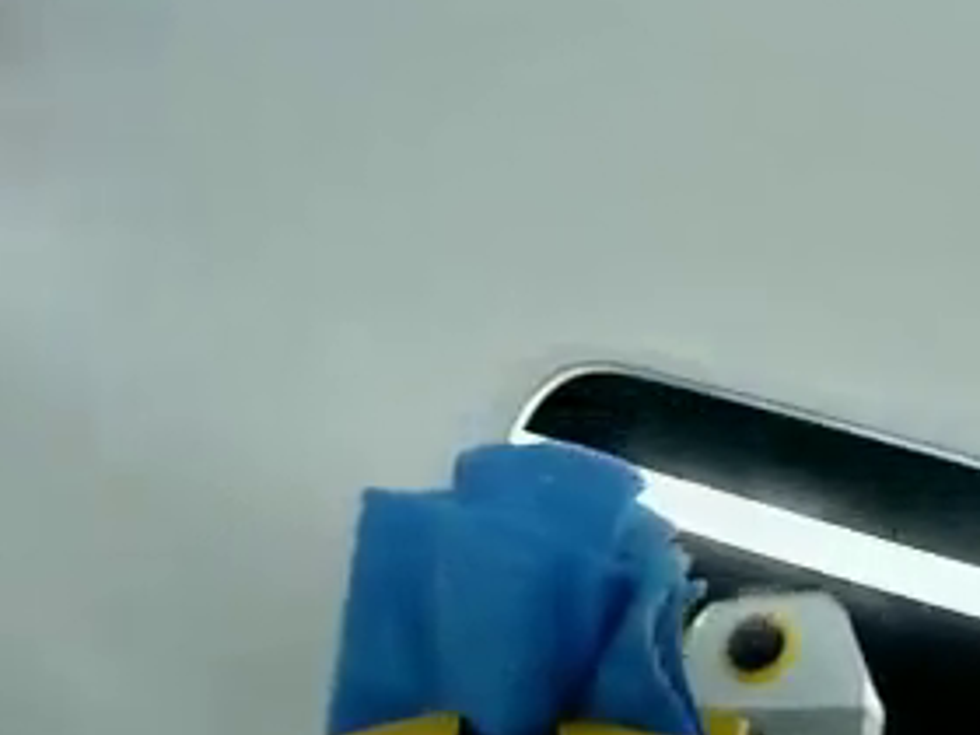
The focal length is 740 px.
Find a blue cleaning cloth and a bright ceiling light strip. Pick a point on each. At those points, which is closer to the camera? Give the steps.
Blue cleaning cloth: pixel (519, 600), depth: about 10.8 cm
Bright ceiling light strip: pixel (705, 512), depth: about 13.2 cm
Depths: 10.8 < 13.2
Closer to the camera: blue cleaning cloth
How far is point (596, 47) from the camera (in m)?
0.19
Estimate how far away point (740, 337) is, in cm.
14.6
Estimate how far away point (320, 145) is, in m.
0.21
